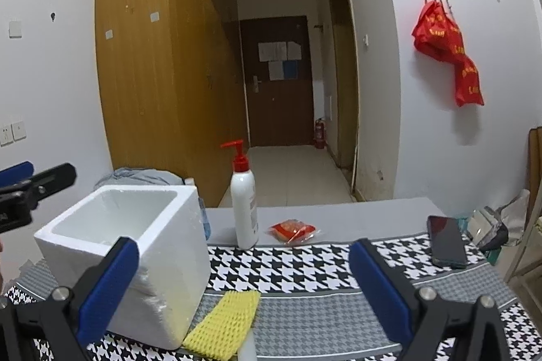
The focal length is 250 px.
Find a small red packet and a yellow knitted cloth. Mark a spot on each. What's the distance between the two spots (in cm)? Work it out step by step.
Small red packet: at (291, 231), depth ~ 46.2 cm
Yellow knitted cloth: at (220, 333), depth ~ 25.8 cm
Gap across the image ~ 14.4 cm
Depth gap = 46.2 - 25.8 = 20.4 cm
Straight-line distance = sqrt(gap across the image**2 + depth gap**2) = sqrt(14.4**2 + 20.4**2) = 25.0 cm
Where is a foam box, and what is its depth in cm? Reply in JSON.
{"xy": [156, 309], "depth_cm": 22.1}
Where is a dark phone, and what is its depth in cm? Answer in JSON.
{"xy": [447, 244], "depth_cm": 34.2}
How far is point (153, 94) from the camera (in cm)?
143.5
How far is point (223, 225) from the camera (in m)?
0.545
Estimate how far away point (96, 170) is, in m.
1.478
